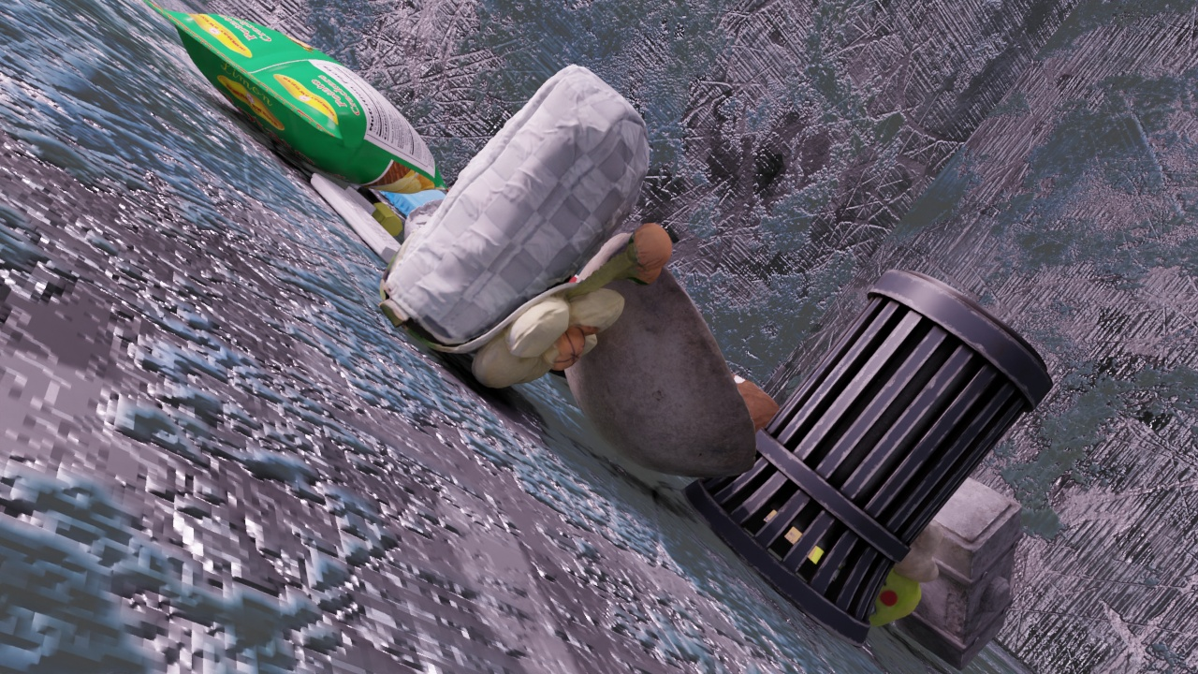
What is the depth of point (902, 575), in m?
0.678
